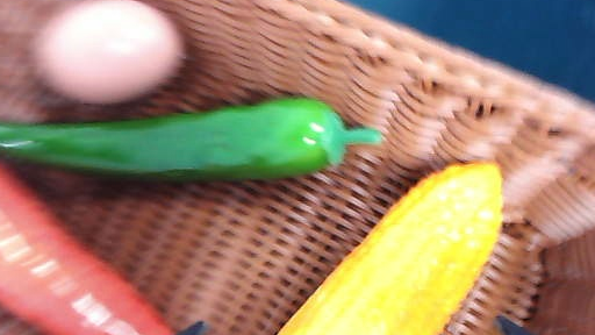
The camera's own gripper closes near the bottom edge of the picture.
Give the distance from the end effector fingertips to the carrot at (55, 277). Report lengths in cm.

14.6 cm

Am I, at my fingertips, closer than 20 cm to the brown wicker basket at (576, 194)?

yes

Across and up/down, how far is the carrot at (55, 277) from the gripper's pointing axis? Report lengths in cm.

11.8 cm to the left, 2.8 cm down

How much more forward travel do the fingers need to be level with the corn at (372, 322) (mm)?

53 mm

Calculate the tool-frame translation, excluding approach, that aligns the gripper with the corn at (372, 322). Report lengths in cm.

0.6 cm to the right, 3.1 cm down

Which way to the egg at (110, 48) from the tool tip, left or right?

left

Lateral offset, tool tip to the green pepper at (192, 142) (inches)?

2.7 in to the left

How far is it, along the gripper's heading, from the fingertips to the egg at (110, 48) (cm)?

12.7 cm

